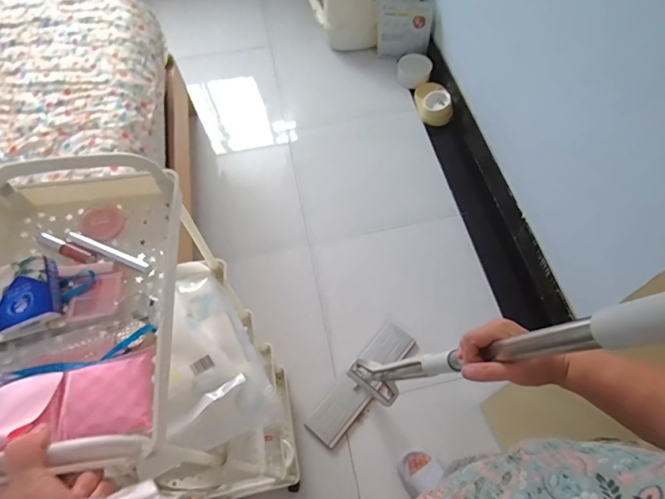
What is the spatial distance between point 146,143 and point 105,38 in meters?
0.42

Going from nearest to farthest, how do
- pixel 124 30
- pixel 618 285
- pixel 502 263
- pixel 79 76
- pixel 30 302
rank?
pixel 30 302 < pixel 618 285 < pixel 79 76 < pixel 124 30 < pixel 502 263

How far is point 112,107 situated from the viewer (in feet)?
4.18

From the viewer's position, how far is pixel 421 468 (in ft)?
3.98

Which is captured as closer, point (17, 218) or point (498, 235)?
point (17, 218)

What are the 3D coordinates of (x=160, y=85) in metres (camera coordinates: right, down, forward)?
(-0.580, -0.559, 1.511)

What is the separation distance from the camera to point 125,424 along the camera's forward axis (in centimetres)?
40.7

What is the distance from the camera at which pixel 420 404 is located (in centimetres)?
128.3

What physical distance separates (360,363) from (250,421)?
1.736ft

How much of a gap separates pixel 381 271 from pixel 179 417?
1.22 meters

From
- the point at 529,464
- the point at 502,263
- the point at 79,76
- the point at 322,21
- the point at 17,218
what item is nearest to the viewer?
the point at 529,464

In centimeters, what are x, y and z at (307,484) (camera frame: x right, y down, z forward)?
(-6.9, 68.3, 125.9)

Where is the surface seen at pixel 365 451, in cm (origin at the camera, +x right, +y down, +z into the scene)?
(10.4, 61.3, 129.4)

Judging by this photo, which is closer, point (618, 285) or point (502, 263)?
point (618, 285)

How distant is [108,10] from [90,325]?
1.42 meters

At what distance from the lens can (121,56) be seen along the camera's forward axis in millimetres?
1394

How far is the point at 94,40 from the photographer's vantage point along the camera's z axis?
1.44m

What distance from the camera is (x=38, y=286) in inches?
19.11

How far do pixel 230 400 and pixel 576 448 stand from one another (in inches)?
17.55

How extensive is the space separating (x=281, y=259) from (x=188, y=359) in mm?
1090

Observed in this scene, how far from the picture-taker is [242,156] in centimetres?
235.1

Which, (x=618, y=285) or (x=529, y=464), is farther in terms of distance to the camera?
(x=618, y=285)

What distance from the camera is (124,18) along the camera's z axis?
1.50m
